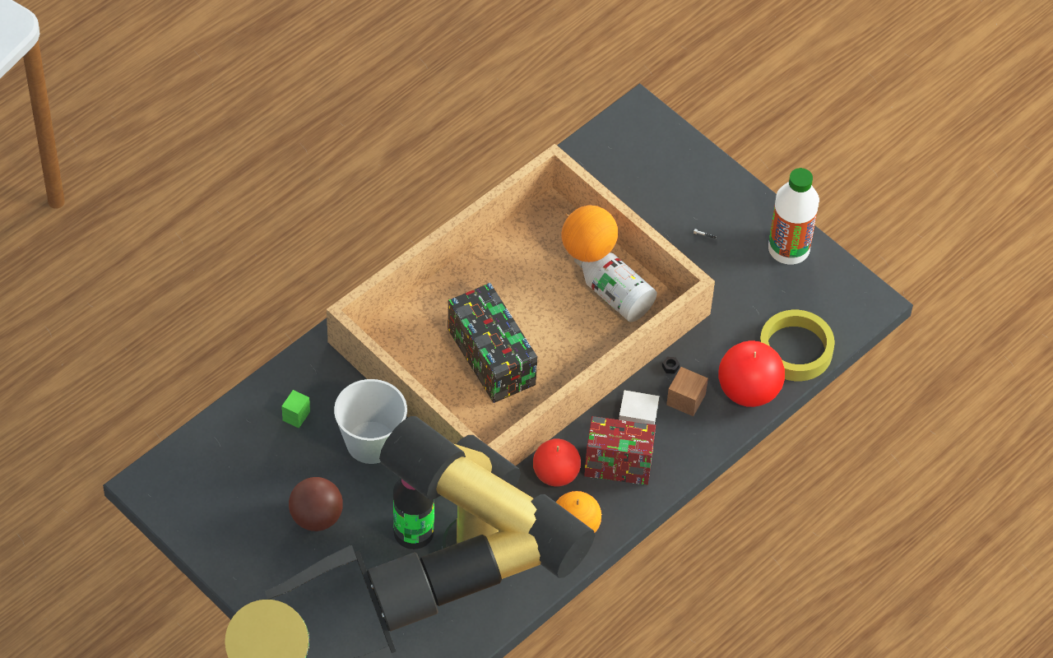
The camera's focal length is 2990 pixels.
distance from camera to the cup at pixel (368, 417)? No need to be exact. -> 379 cm.
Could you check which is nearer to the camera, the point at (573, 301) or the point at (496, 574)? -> The point at (496, 574).
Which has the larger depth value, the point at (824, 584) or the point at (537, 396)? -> The point at (824, 584).
